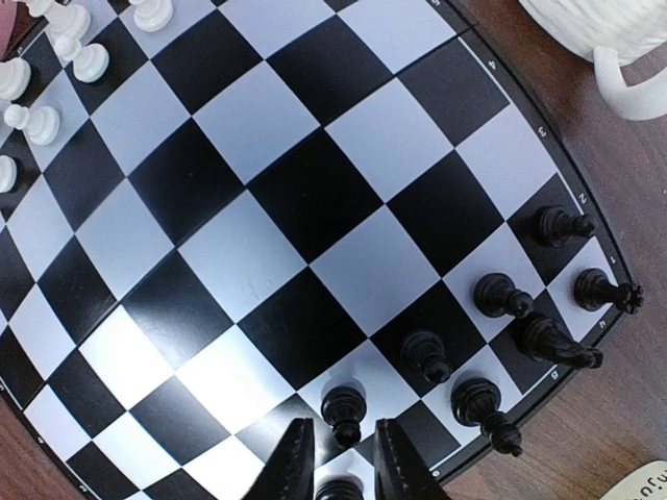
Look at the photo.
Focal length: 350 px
How far does the board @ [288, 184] sit from the gripper fingertips?
A) 3 in
B) 2 in
A

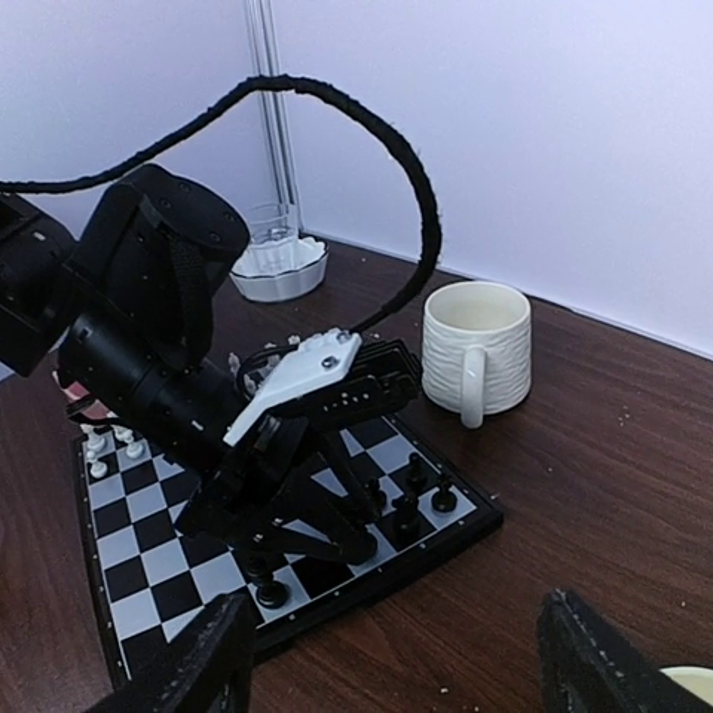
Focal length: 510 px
How far does the cream mug sit from the gripper fingertips?
A) 6 in
B) 15 in
C) 25 in
D) 9 in
B

